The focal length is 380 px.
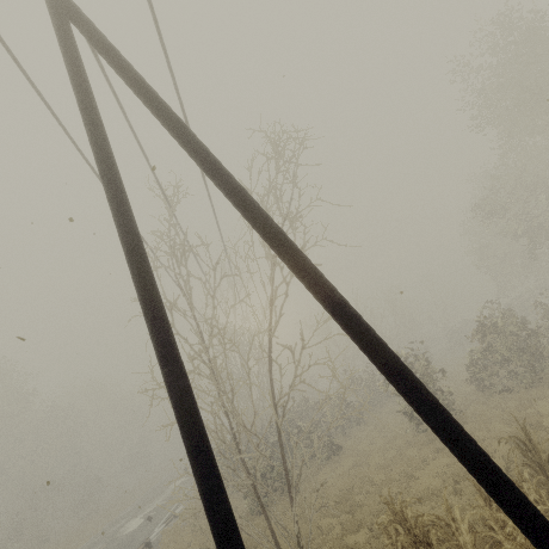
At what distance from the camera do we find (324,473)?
1760cm

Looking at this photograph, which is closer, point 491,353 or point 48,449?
point 491,353

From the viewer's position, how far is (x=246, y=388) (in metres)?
28.0

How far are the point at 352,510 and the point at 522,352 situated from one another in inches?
431

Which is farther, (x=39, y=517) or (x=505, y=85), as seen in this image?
(x=39, y=517)

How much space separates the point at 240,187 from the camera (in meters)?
4.48

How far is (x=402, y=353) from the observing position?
18.3 meters

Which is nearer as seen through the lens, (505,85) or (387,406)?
(505,85)

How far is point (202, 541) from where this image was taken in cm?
1445

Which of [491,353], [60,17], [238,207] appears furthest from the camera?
[491,353]

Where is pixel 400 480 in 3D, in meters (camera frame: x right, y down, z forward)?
(4.50, 7.49, 13.41)

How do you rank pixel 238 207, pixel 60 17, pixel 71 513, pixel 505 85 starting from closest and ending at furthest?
pixel 238 207 → pixel 60 17 → pixel 505 85 → pixel 71 513

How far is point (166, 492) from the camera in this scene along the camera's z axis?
30.8m

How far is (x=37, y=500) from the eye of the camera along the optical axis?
28.7 metres

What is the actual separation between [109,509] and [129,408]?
21.2 meters

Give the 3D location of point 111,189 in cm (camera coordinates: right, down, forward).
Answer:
(-191, -97, 444)
